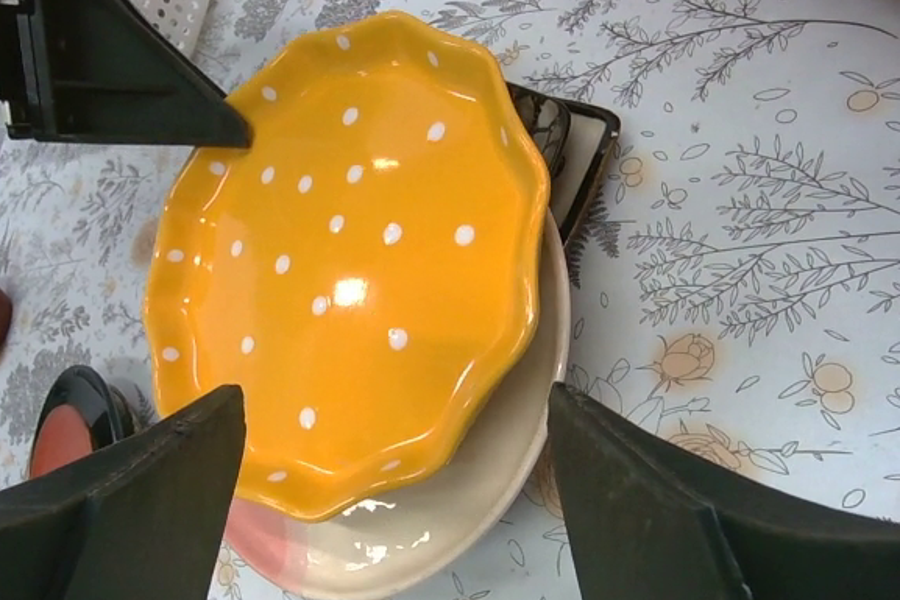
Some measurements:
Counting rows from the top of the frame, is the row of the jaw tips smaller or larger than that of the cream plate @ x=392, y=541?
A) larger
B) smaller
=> B
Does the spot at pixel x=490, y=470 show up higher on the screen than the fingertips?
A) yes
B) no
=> B
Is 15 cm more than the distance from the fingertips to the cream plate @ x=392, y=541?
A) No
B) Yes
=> B
